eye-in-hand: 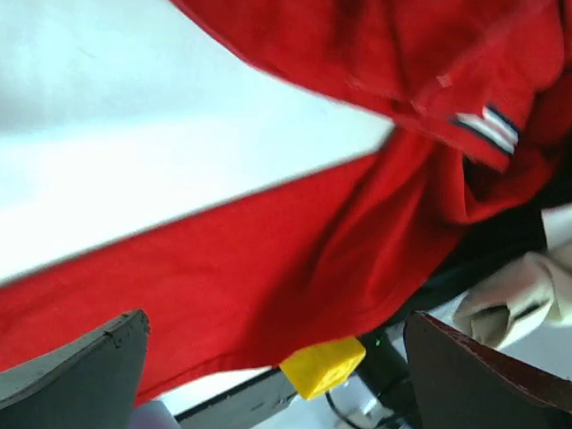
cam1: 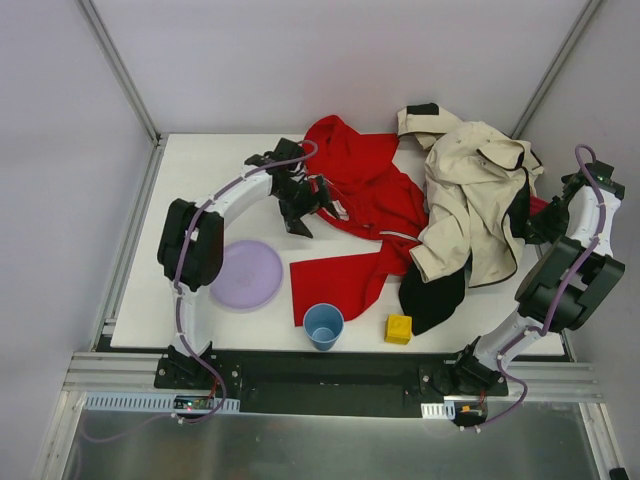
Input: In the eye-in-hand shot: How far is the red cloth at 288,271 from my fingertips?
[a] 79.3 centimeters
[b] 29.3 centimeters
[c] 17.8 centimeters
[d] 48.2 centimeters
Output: c
